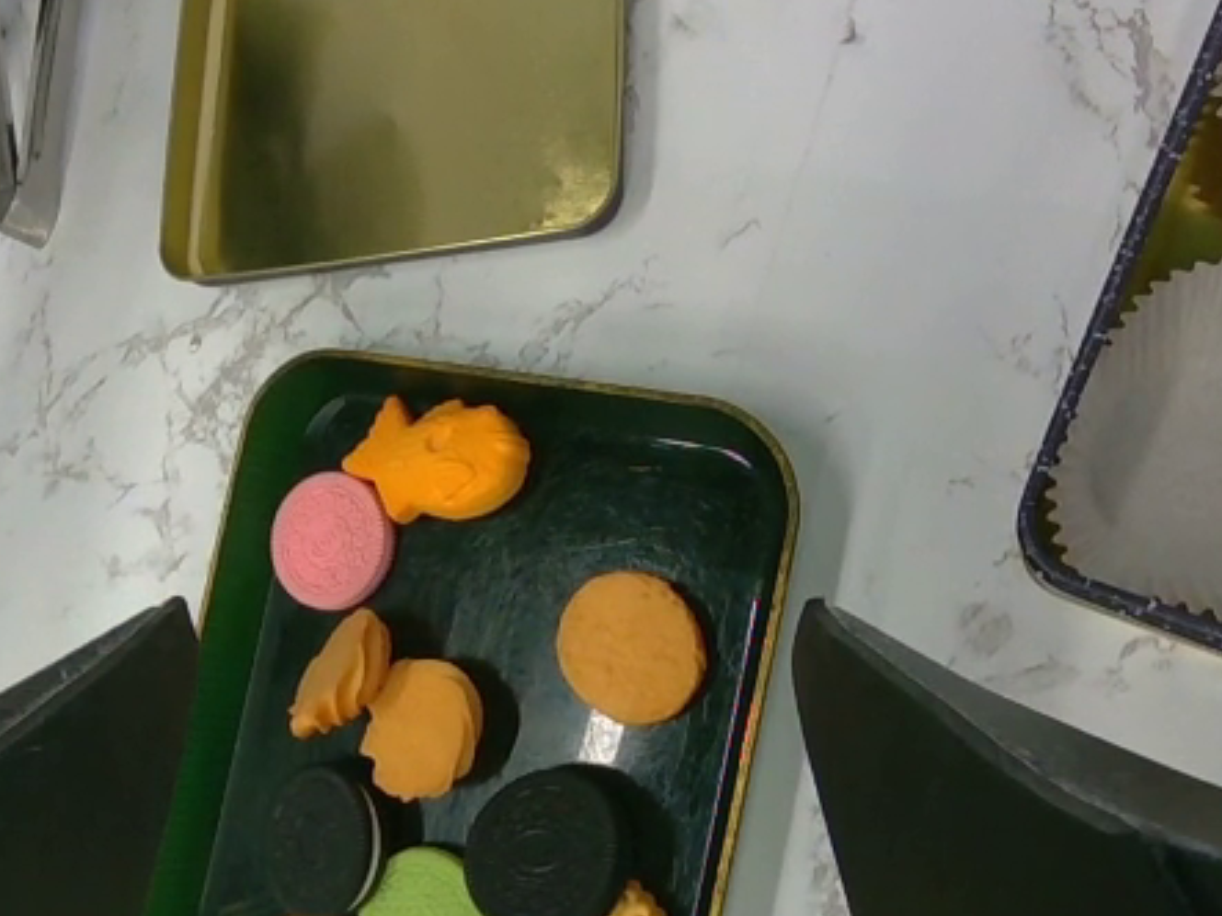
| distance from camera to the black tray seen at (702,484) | 30 centimeters |
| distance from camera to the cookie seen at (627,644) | 30 centimeters |
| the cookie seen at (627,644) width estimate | 4 centimeters |
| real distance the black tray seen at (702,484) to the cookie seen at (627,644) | 5 centimeters |
